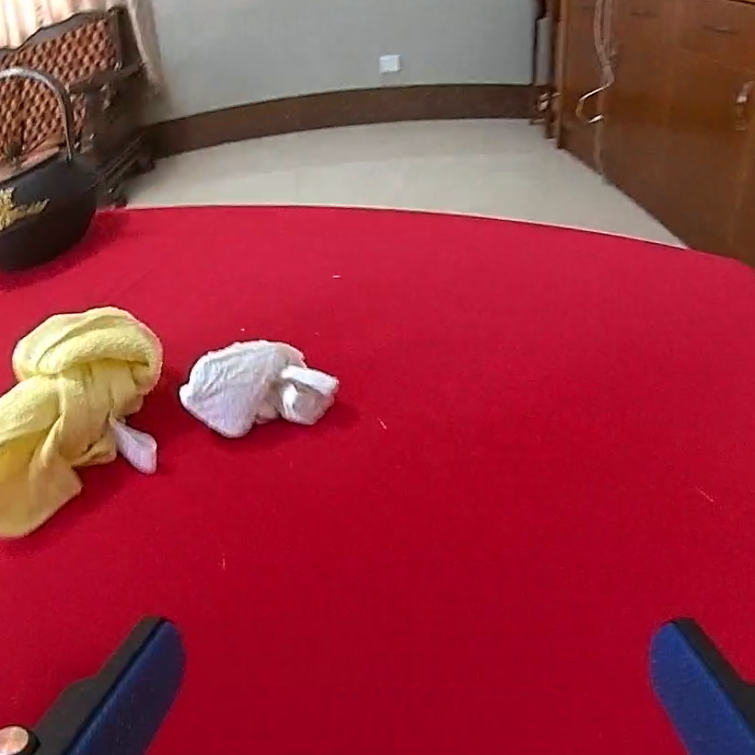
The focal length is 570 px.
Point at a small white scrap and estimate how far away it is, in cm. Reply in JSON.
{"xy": [134, 451], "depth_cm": 22.6}
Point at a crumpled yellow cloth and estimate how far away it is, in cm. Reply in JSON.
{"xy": [65, 414], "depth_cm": 20.6}
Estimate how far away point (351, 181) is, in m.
1.739
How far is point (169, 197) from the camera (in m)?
1.786
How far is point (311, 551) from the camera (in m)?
0.198
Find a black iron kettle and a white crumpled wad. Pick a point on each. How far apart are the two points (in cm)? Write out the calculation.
Black iron kettle: pixel (29, 212), depth ≈ 36.4 cm
White crumpled wad: pixel (254, 387), depth ≈ 22.7 cm
Offset in the image plane ≈ 32.0 cm
Depth offset = 36.4 − 22.7 = 13.7 cm
Distance = √(offset in the image plane² + depth offset²) = √(32.0² + 13.7²) = 34.8 cm
